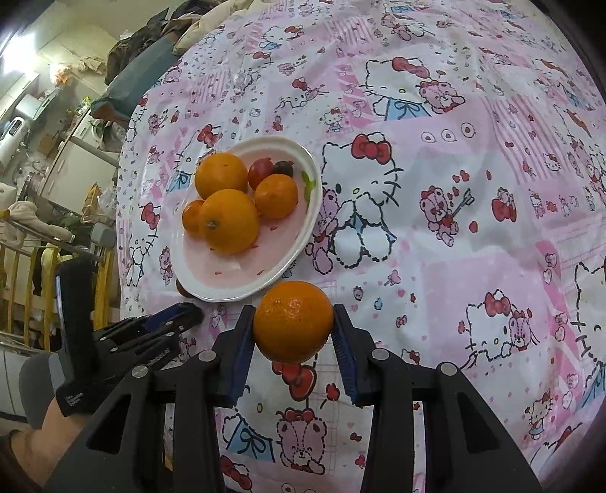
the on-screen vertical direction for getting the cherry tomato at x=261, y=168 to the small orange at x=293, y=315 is down
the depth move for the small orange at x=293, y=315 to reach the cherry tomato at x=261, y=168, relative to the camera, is farther
